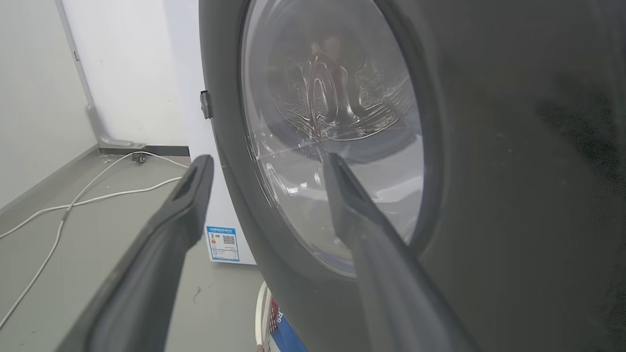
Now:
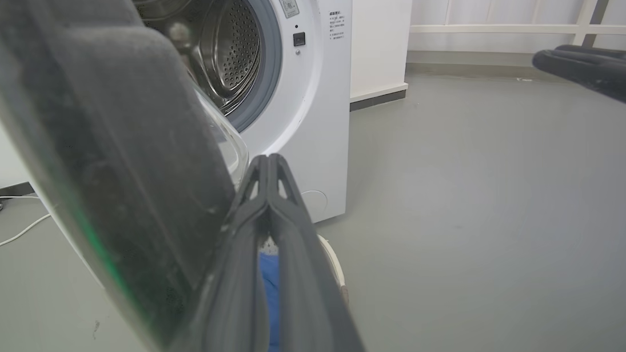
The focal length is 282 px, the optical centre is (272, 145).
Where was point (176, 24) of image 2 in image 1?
[333, 37]
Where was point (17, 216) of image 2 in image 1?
[153, 172]
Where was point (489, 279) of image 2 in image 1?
out of view
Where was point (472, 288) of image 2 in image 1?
out of view
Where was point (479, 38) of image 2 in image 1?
out of view
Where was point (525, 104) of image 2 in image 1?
out of view
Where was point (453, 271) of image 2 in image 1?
out of view
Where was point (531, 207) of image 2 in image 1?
out of view
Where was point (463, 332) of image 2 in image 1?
out of view
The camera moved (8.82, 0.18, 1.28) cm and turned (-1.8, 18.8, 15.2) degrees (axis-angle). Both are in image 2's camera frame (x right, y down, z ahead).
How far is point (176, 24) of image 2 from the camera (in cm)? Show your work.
In image 1: (333, 37)
Lens distortion: small
Without the rotation = (333, 37) rotated by (1.8, -18.8, -15.2) degrees = (209, 27)
Disparity in x = 209 - 176 = 33 px
Pixels from centre = 209 - 272 = -63 px
Depth = (focal length * move right - pixels from centre * move ahead) / disparity = (282 * 8.82 - (-63) * 1.28) / 33 = (2487.24 - (-80.64)) / 33 = 2567.88 / 33 = 77.8 cm
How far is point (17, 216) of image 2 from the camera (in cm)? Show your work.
In image 1: (153, 172)
Lens distortion: too large to triangulate
Depth ~ 94.4 cm
